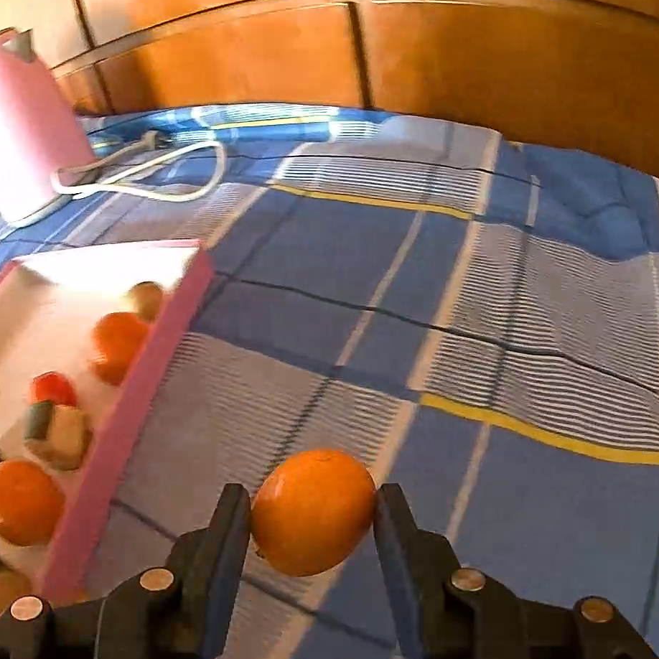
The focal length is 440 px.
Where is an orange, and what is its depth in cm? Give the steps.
Location: (314, 506)
Edges: (268, 476), (355, 546)
Span in the image = √((355 - 268)² + (546 - 476)²) = 112 px
Real span ≈ 3.1 cm
Distance = focal length · real span / span in the image = 440 · 3.1 / 112 = 12.2 cm
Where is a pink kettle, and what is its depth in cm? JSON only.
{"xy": [6, 124], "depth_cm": 33.9}
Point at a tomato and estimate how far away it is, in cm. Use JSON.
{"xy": [51, 386], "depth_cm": 20.6}
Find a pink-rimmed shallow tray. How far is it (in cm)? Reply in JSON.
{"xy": [26, 328], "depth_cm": 28.0}
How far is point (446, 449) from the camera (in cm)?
18.4
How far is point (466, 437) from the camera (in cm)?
18.6
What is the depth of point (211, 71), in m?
0.418
